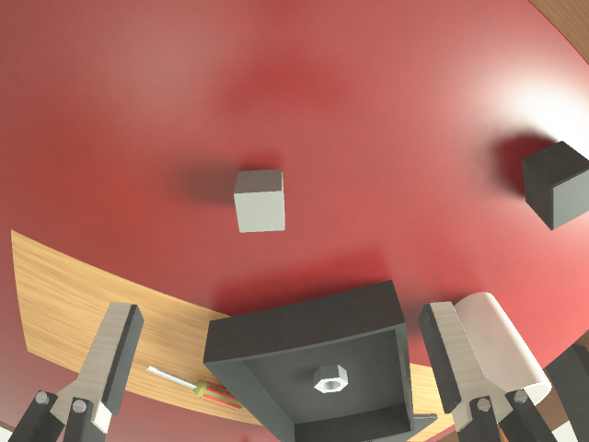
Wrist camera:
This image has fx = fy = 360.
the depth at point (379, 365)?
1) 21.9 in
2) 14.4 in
2
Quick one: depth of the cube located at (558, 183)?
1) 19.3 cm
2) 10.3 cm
1
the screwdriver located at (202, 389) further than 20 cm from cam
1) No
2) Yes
2
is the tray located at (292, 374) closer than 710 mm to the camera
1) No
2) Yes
2
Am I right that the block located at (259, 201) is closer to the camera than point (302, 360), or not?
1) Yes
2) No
1
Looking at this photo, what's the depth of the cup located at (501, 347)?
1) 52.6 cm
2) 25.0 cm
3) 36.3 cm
2
